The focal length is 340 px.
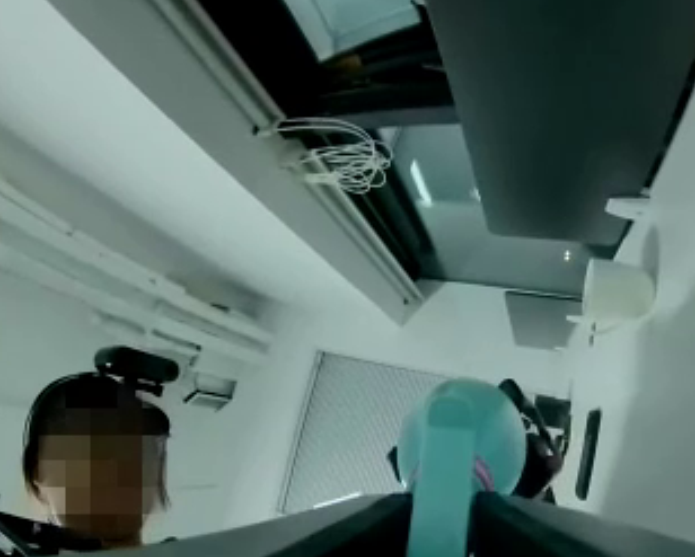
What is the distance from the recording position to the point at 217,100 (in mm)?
930

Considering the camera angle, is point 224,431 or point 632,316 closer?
point 632,316

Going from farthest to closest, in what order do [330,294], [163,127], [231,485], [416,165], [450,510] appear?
[231,485] > [330,294] > [416,165] > [163,127] > [450,510]

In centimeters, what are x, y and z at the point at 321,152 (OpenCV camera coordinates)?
(-9.3, -40.7, 112.4)

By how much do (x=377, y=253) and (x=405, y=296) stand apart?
20.47 inches

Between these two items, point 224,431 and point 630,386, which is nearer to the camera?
point 630,386

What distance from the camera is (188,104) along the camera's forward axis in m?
0.869

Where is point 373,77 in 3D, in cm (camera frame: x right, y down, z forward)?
(5.2, -60.3, 98.6)

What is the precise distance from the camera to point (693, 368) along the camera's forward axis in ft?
0.587

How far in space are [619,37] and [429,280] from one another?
2.000m

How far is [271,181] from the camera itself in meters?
1.143

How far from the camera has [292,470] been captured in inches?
81.76

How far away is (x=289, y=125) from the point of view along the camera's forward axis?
3.399 ft

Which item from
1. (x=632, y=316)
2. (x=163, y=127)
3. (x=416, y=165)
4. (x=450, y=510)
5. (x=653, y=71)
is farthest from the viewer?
(x=416, y=165)

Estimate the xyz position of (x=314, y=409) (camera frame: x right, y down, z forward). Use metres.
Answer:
(-0.238, 0.842, 2.174)

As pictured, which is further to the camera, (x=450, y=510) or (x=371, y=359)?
(x=371, y=359)

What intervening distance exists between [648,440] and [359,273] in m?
1.459

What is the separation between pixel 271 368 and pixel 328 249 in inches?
53.20

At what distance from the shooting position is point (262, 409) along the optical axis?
2.357 meters

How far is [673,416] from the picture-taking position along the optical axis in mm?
196

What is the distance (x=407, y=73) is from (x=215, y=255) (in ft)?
4.608

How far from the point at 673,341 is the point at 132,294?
2.133 meters

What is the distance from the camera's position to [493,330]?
184.6 centimetres
